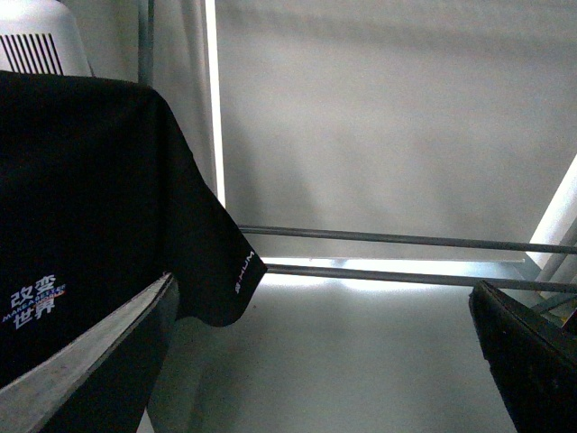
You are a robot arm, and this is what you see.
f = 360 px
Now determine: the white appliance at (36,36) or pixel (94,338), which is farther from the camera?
The white appliance at (36,36)
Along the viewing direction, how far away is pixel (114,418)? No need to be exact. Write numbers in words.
Three inches
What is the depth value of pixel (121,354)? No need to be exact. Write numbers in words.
Three inches
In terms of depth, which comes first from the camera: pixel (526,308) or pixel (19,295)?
Pixel (526,308)
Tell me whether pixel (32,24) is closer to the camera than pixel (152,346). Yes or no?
No
